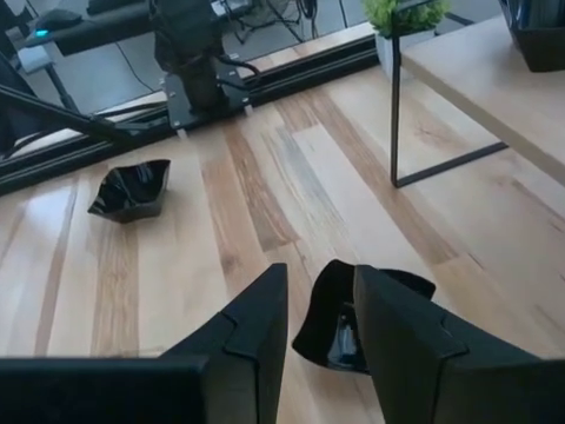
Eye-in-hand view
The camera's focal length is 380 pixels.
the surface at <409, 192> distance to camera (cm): 39.9
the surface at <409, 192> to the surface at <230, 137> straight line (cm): 27.2
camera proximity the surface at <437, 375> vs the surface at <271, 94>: surface at <437, 375>
